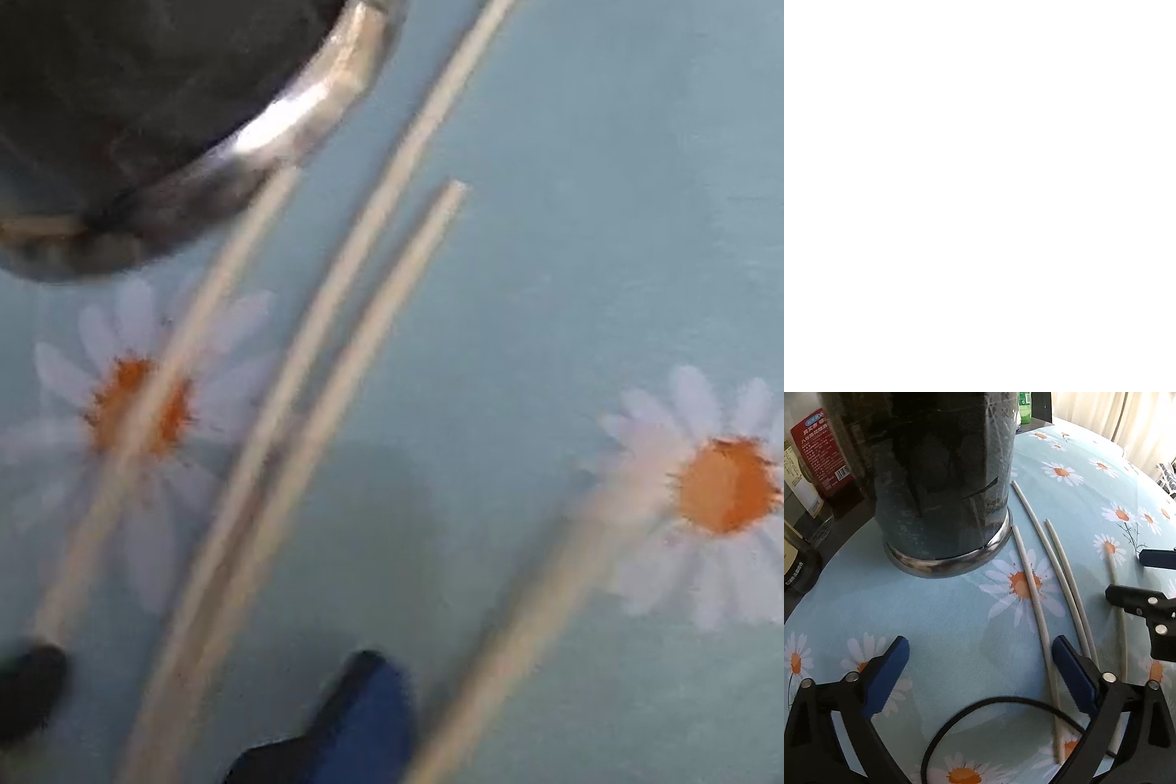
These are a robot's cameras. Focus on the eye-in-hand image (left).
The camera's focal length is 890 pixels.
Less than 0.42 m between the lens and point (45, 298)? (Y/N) Y
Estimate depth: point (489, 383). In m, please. 0.143 m
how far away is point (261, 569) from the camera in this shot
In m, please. 0.142 m
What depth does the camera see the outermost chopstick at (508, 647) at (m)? 0.125 m
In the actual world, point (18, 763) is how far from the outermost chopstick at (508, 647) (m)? 0.096 m
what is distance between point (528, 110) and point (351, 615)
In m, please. 0.097 m
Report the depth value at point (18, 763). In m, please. 0.145 m
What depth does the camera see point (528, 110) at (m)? 0.163 m
